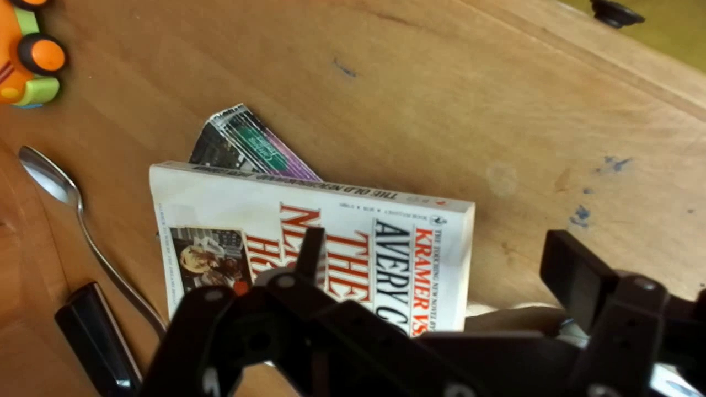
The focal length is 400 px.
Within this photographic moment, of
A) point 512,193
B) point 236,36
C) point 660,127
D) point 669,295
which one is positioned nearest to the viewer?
point 669,295

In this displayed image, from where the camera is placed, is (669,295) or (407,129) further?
(407,129)

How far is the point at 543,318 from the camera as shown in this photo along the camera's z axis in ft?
0.647

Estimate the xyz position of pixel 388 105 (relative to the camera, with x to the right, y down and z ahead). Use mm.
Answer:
(16, -47, 199)

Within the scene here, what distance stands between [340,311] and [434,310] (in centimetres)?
8.7

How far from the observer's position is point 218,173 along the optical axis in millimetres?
210

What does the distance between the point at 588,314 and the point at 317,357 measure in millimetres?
89

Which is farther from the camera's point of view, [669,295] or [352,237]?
[352,237]

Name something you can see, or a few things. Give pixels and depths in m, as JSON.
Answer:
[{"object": "orange toy", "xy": [22, 60], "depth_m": 0.284}]

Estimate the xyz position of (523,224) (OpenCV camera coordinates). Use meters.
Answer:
(0.078, 0.011, 0.187)

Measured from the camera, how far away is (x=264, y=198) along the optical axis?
193 mm

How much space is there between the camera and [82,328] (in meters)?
0.378

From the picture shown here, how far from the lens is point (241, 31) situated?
0.226 m

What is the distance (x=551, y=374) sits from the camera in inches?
3.30

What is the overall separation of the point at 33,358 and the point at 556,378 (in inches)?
22.13

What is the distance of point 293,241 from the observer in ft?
0.634

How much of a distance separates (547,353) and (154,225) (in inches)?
12.15

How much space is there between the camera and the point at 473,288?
210 millimetres
